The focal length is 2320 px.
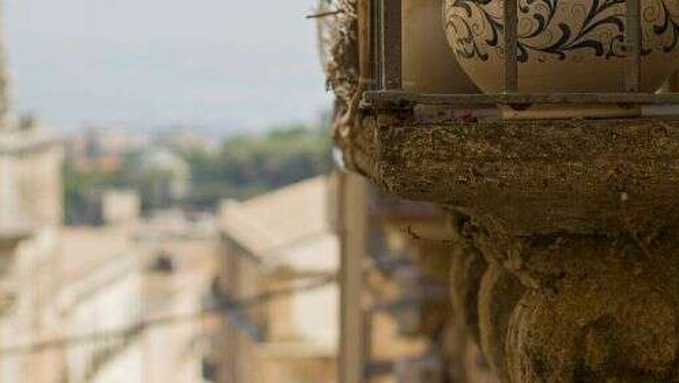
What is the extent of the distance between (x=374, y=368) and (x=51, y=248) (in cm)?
3902

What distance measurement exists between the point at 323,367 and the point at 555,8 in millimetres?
41296

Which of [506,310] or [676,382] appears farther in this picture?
[506,310]

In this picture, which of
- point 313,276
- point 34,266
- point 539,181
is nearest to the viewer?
point 539,181

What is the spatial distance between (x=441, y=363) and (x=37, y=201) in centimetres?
3199

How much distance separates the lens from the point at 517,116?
298 cm

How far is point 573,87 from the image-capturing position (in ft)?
10.1

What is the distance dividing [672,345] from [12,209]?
45.5 metres

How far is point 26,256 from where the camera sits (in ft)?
167

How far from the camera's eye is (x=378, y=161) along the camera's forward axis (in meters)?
3.01

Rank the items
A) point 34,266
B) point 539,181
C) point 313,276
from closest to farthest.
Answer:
point 539,181 → point 313,276 → point 34,266

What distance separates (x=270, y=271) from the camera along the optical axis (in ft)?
152

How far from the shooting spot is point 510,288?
3976mm

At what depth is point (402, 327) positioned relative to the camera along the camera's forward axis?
22.0 metres

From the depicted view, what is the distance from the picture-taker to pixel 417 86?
156 inches

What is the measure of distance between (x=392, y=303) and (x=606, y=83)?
17.3 m

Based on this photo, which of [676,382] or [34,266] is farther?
[34,266]

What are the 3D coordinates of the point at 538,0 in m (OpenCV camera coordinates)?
(0.26, -0.25, 3.08)

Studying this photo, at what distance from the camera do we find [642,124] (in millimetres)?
2982

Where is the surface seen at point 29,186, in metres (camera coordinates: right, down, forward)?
(-6.80, -0.12, 50.79)

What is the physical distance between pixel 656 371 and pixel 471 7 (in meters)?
0.57

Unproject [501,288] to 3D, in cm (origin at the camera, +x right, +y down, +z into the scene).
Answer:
(28, 17, 401)
